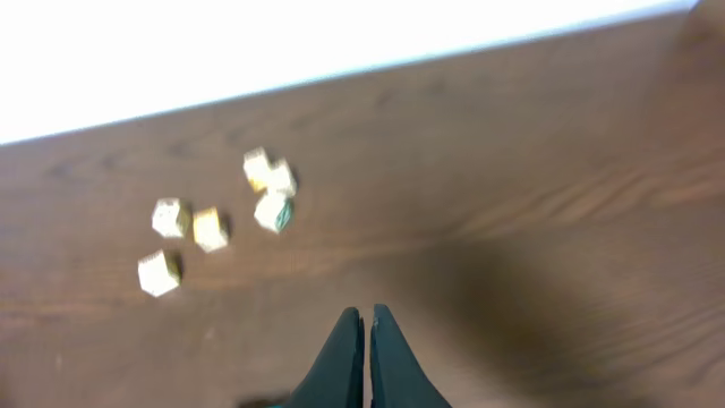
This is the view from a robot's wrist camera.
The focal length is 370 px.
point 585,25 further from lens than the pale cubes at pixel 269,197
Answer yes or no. Yes.
